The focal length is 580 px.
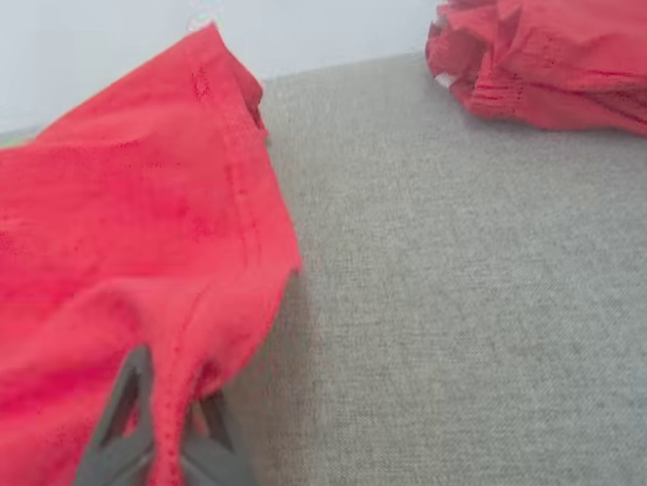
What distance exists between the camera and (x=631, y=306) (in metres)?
0.195

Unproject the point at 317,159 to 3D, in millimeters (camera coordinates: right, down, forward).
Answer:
(-3, -37, 269)

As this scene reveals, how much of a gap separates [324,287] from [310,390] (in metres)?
0.042

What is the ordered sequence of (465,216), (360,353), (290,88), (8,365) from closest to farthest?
(8,365), (360,353), (465,216), (290,88)

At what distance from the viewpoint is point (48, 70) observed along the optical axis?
51.6 cm

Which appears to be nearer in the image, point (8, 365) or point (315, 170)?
point (8, 365)

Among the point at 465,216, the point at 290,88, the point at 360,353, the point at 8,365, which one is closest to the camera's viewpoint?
the point at 8,365

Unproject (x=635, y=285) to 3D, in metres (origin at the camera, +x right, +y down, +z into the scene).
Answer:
(0.093, 0.014, 0.201)

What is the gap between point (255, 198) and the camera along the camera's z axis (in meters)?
0.207

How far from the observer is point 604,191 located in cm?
23.6

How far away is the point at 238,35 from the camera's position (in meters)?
0.516

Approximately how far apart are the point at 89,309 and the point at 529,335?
5.15 inches

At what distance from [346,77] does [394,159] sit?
0.088 metres

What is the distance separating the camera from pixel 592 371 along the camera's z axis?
17.8 centimetres

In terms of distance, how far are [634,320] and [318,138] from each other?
14.9cm

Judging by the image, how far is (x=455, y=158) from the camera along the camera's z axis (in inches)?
10.29

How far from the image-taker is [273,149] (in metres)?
0.281

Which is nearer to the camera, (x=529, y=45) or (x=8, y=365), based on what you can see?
(x=8, y=365)

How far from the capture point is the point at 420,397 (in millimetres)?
173

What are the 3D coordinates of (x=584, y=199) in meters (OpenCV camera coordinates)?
(0.090, -0.014, 0.233)

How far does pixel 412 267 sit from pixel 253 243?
5.6 centimetres

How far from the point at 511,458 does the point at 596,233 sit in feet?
0.307
